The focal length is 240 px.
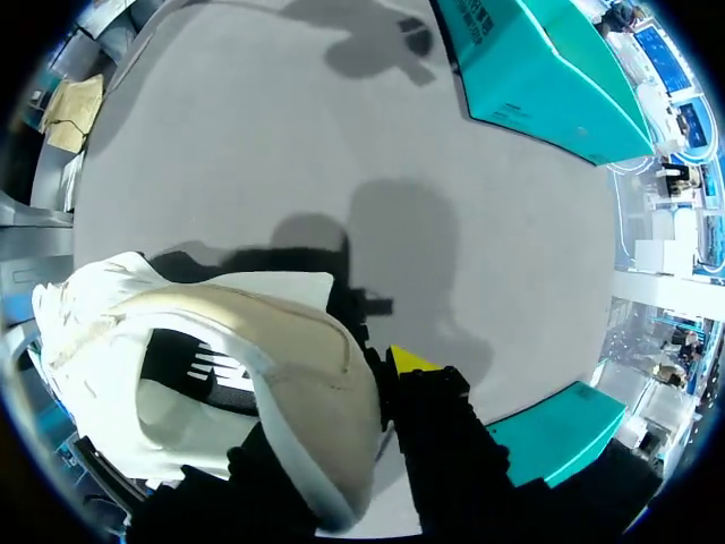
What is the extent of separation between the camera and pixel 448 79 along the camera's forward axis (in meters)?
0.215

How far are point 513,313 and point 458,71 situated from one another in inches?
12.06

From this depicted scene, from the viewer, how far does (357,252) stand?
217 mm

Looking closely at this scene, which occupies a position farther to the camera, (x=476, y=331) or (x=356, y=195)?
(x=476, y=331)

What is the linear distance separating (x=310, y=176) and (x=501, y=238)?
0.208m

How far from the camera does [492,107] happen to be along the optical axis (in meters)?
0.188

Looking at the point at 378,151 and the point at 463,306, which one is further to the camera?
the point at 463,306

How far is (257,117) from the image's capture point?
0.195 m

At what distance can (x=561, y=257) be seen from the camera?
250 mm

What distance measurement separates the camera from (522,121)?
20.0cm

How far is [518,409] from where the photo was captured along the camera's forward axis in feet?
0.860

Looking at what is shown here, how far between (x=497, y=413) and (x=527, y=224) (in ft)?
0.859

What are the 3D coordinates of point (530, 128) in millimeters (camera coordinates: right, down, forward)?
(199, -162, 210)

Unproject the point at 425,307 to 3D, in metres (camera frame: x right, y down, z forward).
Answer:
(0.057, 0.046, 0.229)

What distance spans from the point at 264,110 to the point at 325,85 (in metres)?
0.069

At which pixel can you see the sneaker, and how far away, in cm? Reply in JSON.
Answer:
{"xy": [227, 339], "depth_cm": 6.5}

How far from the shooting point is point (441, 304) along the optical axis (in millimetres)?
231
